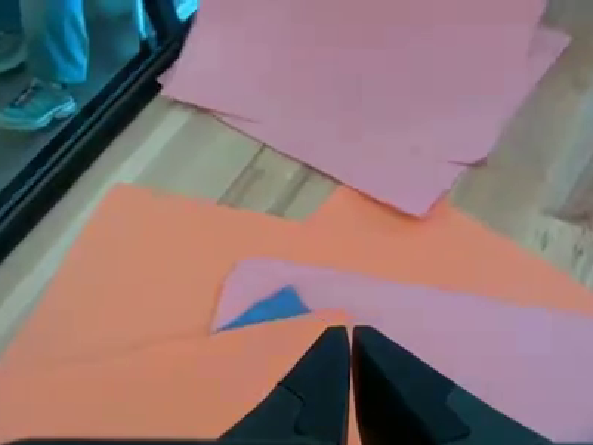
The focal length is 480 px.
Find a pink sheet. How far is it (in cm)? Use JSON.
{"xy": [395, 71], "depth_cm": 43.3}
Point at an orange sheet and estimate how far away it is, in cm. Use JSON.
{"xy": [175, 389], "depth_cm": 31.5}
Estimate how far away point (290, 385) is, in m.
0.075
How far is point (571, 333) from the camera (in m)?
0.290
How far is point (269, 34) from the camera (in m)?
0.490
